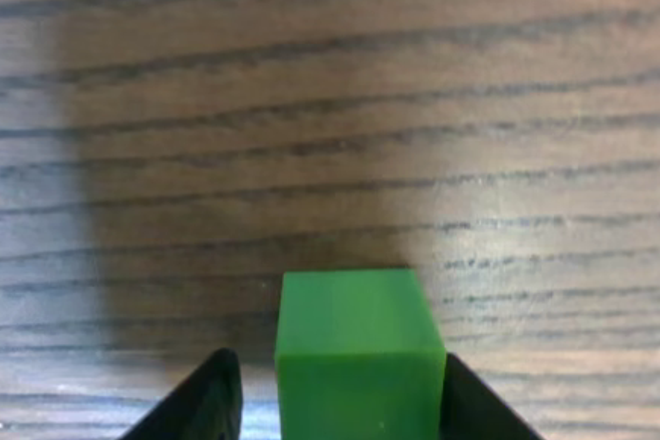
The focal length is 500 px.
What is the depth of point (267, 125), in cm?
9.0
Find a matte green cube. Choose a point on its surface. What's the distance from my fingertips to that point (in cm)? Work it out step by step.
Where the fingertips would meet: at (334, 378), depth ≈ 9.9 cm
Matte green cube: at (360, 354), depth ≈ 7.9 cm
Forward = object depth - fingertip depth = 7.9 - 9.9 = -2.0 cm
Right of the fingertips ≈ 0.4 cm
Down from the fingertips ≈ -1.0 cm
Distance = √(forward² + right² + down²) = √((-2.0)² + 0.4² + (-1.0)²) = 2.3 cm
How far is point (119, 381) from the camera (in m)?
0.110
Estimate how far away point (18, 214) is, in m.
0.095
